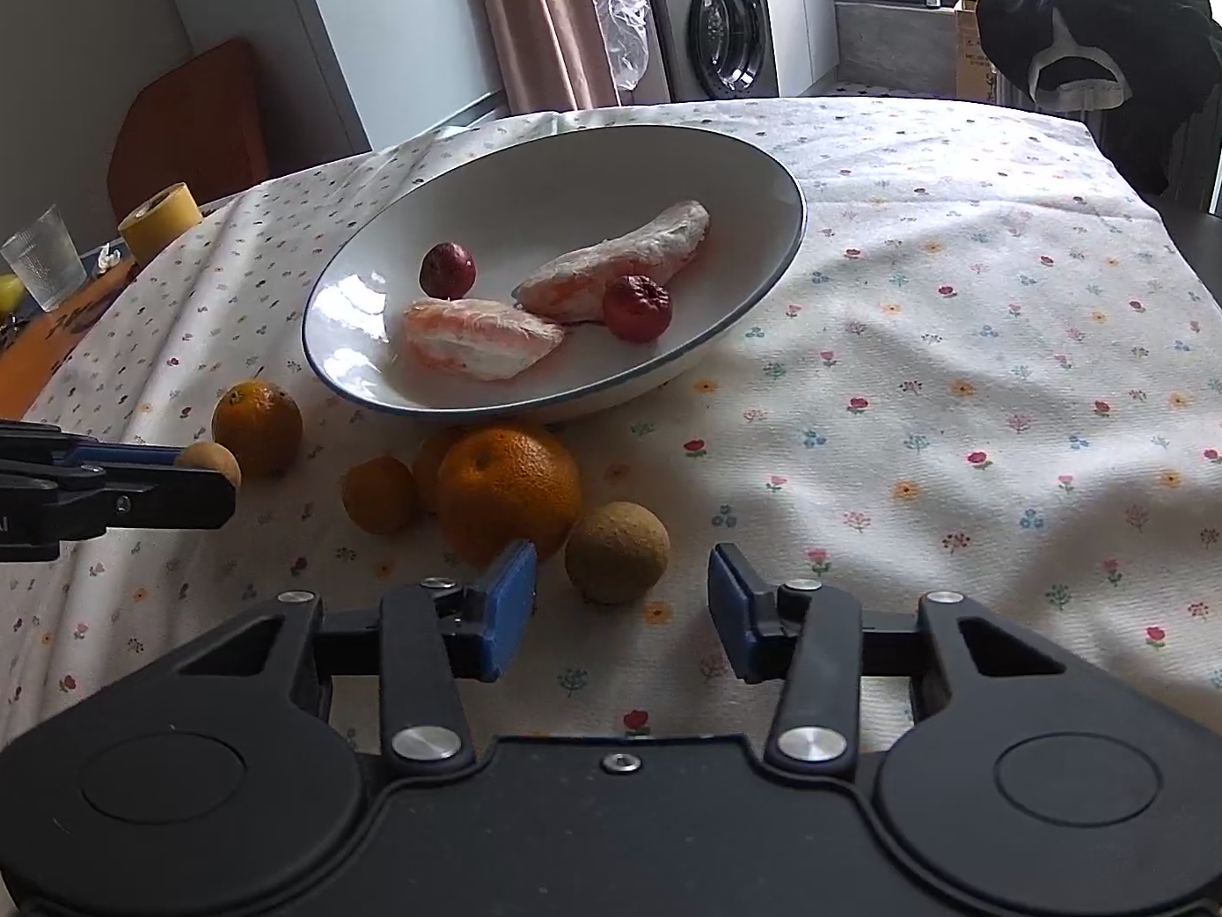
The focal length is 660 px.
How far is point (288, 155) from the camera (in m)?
1.06
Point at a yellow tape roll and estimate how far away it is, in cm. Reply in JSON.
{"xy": [169, 212], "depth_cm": 47.5}
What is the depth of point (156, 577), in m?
0.21
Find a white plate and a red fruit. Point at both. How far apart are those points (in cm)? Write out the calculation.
White plate: pixel (525, 204), depth ~ 32.4 cm
Red fruit: pixel (633, 303), depth ~ 23.1 cm
Offset across the image ~ 8.4 cm
Depth offset = 32.4 - 23.1 = 9.3 cm
Straight-line distance = sqrt(offset across the image**2 + depth offset**2) = sqrt(8.4**2 + 9.3**2) = 12.5 cm
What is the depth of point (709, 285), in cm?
24.9
